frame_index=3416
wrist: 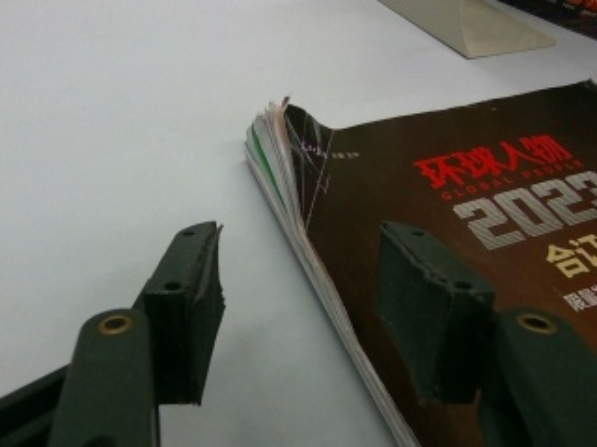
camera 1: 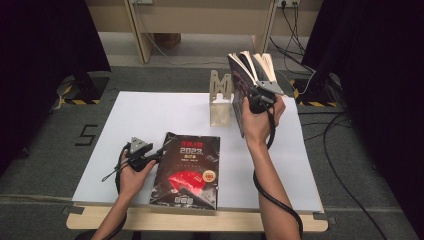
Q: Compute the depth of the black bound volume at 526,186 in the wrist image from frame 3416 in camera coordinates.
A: about 17.9 centimetres
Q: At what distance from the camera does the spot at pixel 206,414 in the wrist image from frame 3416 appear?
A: about 10.7 centimetres
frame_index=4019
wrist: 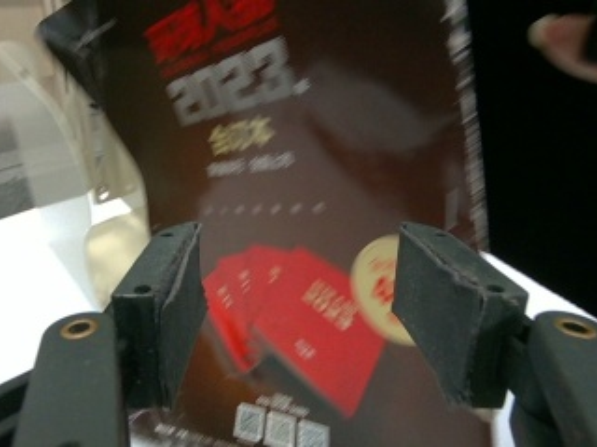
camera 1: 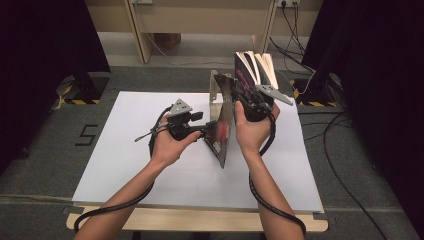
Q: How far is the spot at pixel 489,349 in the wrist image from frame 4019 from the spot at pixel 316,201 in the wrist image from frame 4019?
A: about 11.6 centimetres
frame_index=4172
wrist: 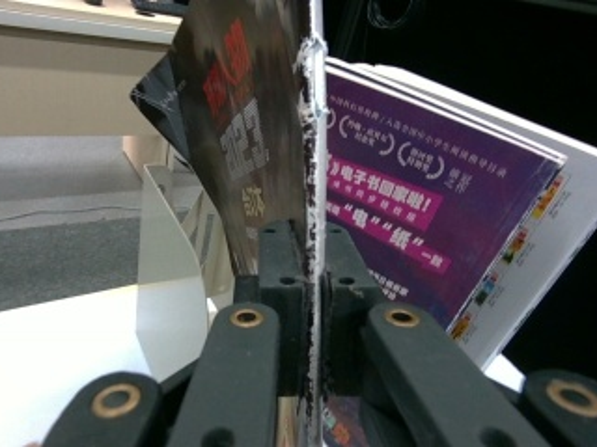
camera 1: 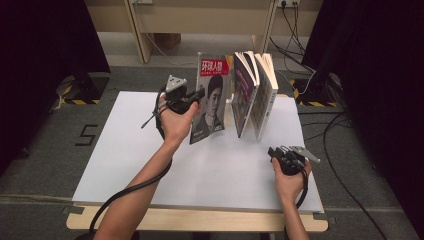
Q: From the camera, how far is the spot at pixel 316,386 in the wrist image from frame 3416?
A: about 11.7 centimetres
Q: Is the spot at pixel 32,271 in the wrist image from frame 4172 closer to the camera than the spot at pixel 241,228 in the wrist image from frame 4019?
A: no
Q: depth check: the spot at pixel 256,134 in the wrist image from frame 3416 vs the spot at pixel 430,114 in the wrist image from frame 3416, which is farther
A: the spot at pixel 430,114 in the wrist image from frame 3416
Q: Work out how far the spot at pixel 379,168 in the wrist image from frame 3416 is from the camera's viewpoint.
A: about 17.8 centimetres
